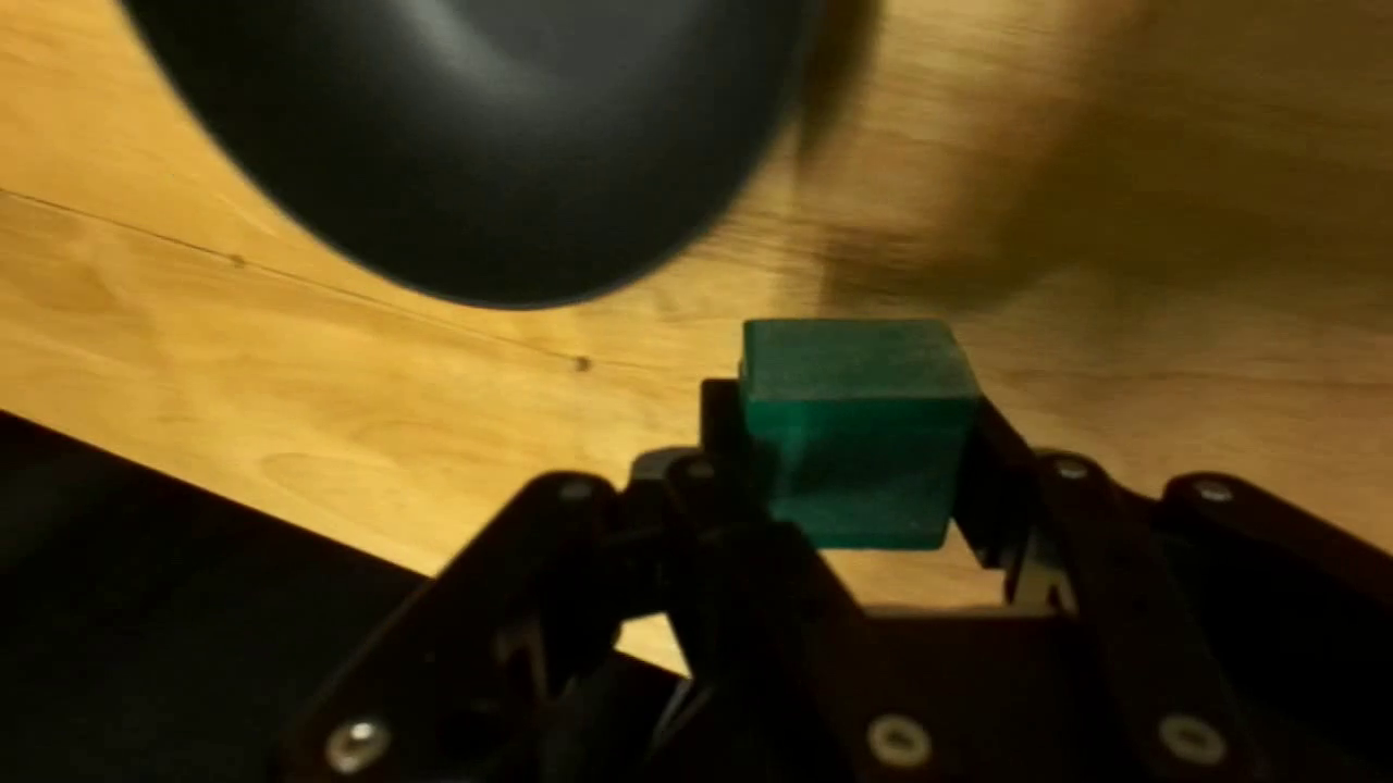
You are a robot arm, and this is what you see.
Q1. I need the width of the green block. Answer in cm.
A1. 3.8 centimeters

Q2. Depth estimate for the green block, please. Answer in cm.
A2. 14.1 centimeters

